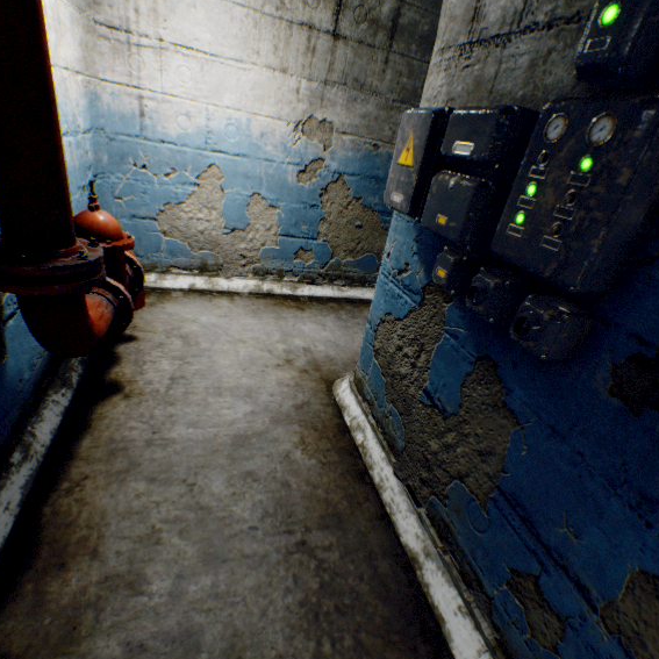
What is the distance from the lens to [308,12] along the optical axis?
2958mm

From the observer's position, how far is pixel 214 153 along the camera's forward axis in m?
3.26

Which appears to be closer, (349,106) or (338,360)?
(338,360)

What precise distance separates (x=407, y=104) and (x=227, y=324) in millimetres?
2605

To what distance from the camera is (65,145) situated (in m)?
2.26

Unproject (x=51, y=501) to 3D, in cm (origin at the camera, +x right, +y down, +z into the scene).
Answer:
(-117, 73, 157)

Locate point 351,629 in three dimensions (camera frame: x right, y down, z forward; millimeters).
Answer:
(81, 1097, 1318)

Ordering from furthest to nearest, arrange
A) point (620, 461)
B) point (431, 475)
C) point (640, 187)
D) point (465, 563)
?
1. point (431, 475)
2. point (465, 563)
3. point (620, 461)
4. point (640, 187)

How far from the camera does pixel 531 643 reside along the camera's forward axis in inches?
42.2

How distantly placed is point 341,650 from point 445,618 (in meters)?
0.40

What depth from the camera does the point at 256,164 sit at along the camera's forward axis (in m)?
3.39

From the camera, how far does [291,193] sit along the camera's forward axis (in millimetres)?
3581

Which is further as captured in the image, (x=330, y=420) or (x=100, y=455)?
(x=330, y=420)

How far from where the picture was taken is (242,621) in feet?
4.23

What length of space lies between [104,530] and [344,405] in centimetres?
138

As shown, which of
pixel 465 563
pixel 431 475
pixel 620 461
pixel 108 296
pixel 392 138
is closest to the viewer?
pixel 620 461

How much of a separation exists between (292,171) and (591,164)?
3052 mm

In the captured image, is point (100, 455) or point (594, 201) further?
point (100, 455)

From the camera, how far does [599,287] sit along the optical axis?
87 cm

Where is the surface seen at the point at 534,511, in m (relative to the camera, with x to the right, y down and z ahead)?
(0.62, 0.55, 1.08)

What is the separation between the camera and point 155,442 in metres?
1.94

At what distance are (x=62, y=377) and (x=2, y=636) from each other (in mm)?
1258

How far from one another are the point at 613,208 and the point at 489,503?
983 millimetres
